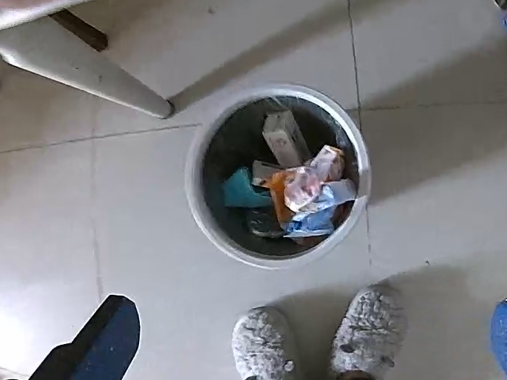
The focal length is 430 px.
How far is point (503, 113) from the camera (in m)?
0.715
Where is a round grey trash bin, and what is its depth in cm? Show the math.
Pixel: (231, 140)
Edge pixels: (214, 117), (345, 237)
Apparent span = √((345 − 214)² + (237 − 117)²) = 178 px
Actual span ≈ 20.6 cm
Depth = focal length × actual span ÷ apparent span = 430 × 20.6 ÷ 178 = 49.8 cm
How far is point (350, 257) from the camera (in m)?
0.723
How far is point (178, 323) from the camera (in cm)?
73.6
